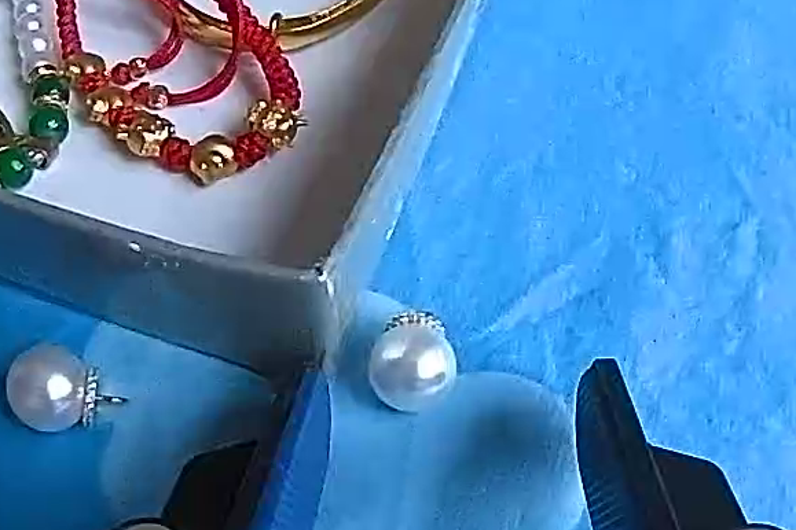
Side to side, the width of the pearl near x=413, y=361 is about 1.4 cm.
The estimated depth of the pearl near x=413, y=361 from the camera is 12.7 cm.
